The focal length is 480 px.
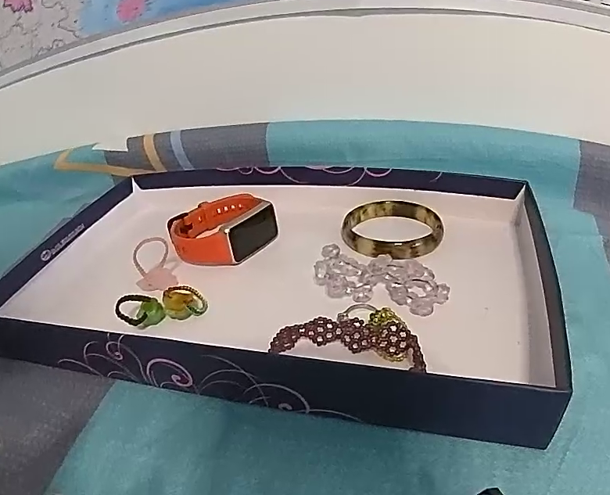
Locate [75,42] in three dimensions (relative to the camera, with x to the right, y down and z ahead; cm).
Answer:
(-22.0, -22.1, 41.5)

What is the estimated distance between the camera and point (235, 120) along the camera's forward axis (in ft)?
1.377

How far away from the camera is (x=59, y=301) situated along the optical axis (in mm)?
270

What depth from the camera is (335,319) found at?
0.743ft

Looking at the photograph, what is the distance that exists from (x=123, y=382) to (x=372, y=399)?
11.8cm

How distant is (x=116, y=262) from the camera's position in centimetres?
30.6

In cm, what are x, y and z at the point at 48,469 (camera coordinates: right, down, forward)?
(-10.7, 8.7, 16.2)

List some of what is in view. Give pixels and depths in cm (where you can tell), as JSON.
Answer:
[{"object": "dark blue box lid", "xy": [268, 393], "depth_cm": 17.7}, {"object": "orange watch", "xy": [225, 233], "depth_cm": 26.8}, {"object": "maroon bead bracelet", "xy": [346, 336]}, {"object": "clear bead bracelet", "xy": [385, 275]}, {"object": "pink ring", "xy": [155, 264]}, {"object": "brown-green bangle", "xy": [393, 229]}]

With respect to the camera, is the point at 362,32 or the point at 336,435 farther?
the point at 362,32

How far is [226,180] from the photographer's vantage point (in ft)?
1.152

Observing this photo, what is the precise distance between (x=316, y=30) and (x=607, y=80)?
234 millimetres

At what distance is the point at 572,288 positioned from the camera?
235 mm

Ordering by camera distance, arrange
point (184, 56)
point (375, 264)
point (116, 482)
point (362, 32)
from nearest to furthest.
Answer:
point (116, 482) → point (375, 264) → point (362, 32) → point (184, 56)

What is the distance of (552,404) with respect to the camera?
0.455ft

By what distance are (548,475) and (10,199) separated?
22.77 inches

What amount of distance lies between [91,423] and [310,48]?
322 mm

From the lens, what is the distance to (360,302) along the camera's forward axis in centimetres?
23.7

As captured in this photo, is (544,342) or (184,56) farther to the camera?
(184,56)
